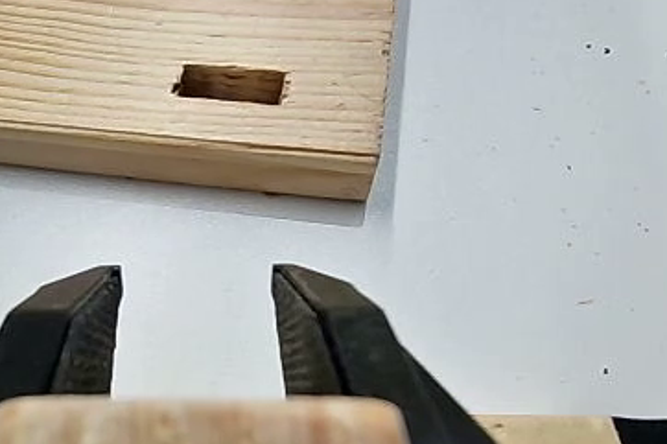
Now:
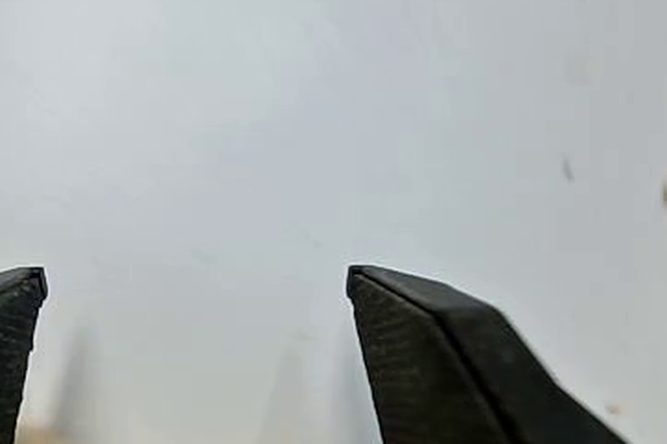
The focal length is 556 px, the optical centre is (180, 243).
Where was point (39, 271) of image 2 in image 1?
on the gripper
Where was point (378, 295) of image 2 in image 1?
on the gripper
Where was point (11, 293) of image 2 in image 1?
on the gripper
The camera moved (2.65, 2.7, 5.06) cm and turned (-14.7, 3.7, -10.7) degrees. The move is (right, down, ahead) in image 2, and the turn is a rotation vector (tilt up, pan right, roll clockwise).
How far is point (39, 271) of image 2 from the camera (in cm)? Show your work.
In image 1: it moves with the camera, so can't triangulate
Estimated depth ≈ 10.0 cm
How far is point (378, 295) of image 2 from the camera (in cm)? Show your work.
In image 1: it moves with the camera, so can't triangulate
Estimated depth ≈ 8.7 cm
